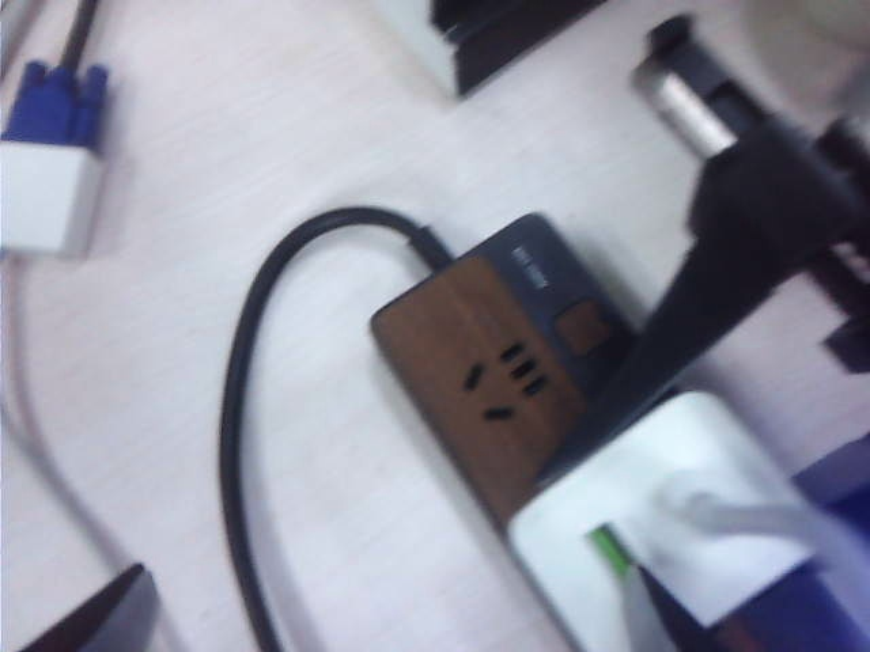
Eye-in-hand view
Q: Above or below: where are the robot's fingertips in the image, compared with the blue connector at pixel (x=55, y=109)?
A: below
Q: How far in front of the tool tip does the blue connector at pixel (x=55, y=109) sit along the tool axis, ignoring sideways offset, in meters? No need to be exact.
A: 0.18 m
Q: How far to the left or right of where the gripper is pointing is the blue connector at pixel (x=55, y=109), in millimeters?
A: left 140 mm
